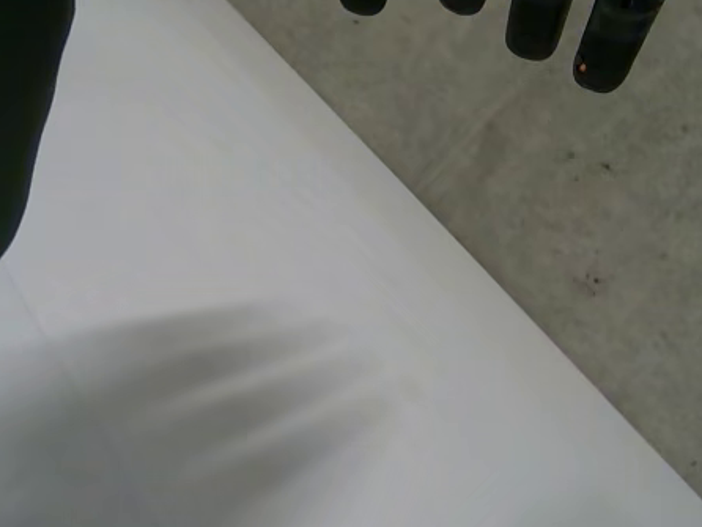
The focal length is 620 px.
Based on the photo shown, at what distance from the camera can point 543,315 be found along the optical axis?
67.3 cm

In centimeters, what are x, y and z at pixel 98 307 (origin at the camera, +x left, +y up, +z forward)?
(9.9, -1.7, 24.3)

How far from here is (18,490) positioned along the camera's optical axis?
6.80 inches

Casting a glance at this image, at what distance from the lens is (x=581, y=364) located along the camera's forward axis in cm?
65.7

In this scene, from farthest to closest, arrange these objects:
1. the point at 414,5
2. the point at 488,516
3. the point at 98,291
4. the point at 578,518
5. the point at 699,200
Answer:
the point at 414,5 → the point at 699,200 → the point at 578,518 → the point at 488,516 → the point at 98,291

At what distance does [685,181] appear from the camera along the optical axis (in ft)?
1.975

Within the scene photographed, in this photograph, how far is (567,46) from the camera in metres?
0.644

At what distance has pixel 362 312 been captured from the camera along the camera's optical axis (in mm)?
394

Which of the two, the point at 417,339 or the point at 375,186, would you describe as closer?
the point at 417,339

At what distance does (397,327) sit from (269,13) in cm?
57.6

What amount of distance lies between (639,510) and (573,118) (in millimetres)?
380

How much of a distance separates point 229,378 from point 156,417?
0.045 metres

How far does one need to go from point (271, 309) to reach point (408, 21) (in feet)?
1.712

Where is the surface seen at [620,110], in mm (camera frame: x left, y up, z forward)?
(-275, 156, 625)

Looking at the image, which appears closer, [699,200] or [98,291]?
[98,291]

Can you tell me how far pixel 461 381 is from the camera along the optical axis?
1.376 ft

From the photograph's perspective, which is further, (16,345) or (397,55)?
(397,55)

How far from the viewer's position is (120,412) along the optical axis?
0.215 metres

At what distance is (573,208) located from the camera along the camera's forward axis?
25.69 inches

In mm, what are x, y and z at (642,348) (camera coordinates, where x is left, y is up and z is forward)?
(-293, -85, 630)

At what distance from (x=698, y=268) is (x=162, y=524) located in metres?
0.571

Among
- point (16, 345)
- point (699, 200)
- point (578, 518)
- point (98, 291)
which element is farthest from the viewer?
point (699, 200)

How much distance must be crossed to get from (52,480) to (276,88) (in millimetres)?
542
